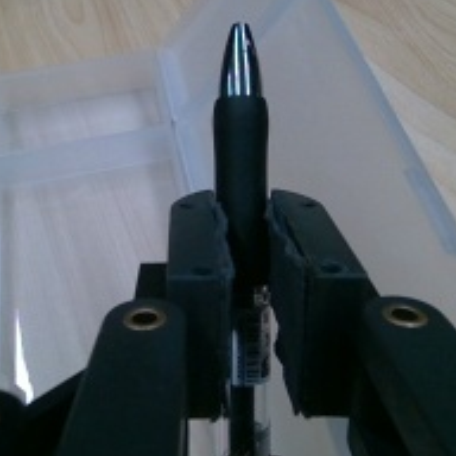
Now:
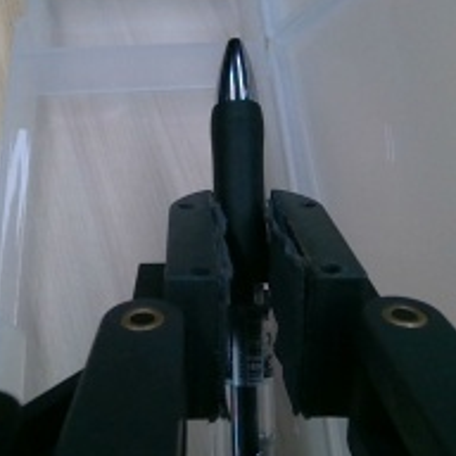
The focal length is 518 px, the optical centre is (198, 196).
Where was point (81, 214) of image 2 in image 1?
[49, 273]
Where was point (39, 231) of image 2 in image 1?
[15, 288]
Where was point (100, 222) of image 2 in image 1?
[64, 277]
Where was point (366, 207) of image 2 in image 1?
hidden
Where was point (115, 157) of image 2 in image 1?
[75, 226]
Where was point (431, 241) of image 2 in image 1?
hidden
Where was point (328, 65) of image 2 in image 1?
hidden
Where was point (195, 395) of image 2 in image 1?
on the gripper
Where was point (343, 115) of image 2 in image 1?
hidden
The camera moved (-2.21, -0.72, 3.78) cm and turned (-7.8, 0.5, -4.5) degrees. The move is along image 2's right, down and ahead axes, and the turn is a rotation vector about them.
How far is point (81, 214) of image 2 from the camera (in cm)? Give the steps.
In image 1: (49, 273)
Lens distortion: small
Without the rotation = (49, 273) rotated by (7.8, -0.5, 4.5) degrees = (43, 190)
Disparity in x = 43 - 81 = -38 px
Pixels from centre = 43 - 198 = -155 px
Depth = (focal length × move right - pixels from centre × move ahead) / disparity = (518 × (-2.21) - (-155) × 3.78) / (-38) = (-1144.78 - (-585.9)) / (-38) = -558.88 / (-38) = 14.7 cm
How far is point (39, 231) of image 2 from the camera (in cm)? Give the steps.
In image 1: (15, 288)
Lens distortion: small
Without the rotation = (15, 288) rotated by (7.8, -0.5, 4.5) degrees = (8, 202)
Disparity in x = 8 - 39 = -31 px
Pixels from centre = 8 - 198 = -190 px
Depth = (focal length × move right - pixels from centre × move ahead) / disparity = (518 × (-2.21) - (-190) × 3.78) / (-31) = (-1144.78 - (-718.2)) / (-31) = -426.58 / (-31) = 13.8 cm
